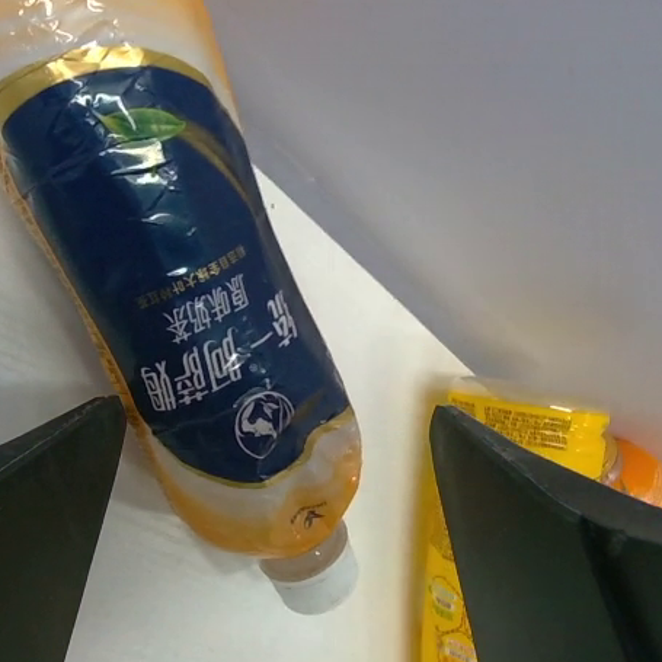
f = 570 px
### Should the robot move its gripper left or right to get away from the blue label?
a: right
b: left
a

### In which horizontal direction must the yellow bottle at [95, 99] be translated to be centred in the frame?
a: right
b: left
a

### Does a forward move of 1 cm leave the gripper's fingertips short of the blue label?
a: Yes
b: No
a

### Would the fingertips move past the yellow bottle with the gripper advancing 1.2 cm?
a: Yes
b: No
b

